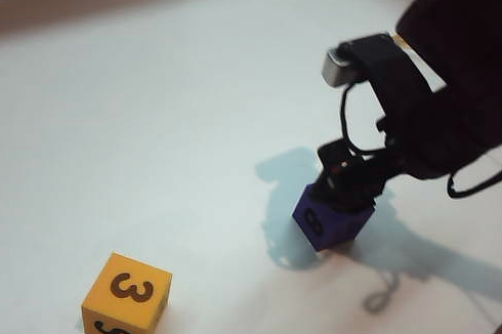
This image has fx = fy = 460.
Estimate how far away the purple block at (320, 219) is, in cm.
46.7
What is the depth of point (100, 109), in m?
0.531
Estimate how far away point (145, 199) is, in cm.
47.0
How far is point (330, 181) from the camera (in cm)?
35.0
